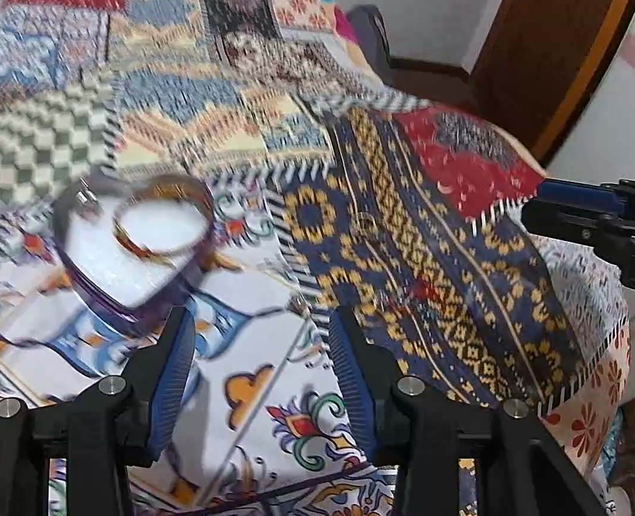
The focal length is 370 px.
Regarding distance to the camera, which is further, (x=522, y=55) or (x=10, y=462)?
(x=522, y=55)

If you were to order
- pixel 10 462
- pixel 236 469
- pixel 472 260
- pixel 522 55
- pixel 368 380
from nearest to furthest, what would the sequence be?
pixel 10 462 < pixel 368 380 < pixel 236 469 < pixel 472 260 < pixel 522 55

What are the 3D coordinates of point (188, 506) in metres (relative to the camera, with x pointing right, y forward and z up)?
(-0.052, 0.129, -0.114)

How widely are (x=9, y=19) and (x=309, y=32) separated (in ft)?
1.805

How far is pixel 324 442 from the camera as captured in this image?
0.562 ft

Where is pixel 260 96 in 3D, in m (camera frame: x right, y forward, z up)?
(-0.048, 0.300, 0.144)

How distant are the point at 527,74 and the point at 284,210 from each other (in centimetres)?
190.5

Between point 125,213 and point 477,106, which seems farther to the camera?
point 477,106

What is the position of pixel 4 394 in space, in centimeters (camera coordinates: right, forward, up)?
(-15.5, 12.5, -7.7)

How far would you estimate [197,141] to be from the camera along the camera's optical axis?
9.67 inches

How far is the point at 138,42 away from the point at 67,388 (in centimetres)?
51.1

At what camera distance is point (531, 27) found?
1.375 metres

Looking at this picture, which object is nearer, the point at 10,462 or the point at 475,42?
the point at 10,462

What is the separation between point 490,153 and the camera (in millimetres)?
321

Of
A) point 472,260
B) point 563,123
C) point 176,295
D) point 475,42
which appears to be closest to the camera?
point 176,295

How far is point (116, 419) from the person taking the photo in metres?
0.065

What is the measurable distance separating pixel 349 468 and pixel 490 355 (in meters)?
0.128

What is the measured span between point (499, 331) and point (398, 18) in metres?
1.830

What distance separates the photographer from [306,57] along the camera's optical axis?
571mm

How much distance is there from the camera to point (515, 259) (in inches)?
9.66

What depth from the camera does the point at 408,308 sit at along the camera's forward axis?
240 mm

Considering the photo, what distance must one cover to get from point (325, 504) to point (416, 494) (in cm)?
11.5

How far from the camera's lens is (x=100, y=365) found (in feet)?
0.515
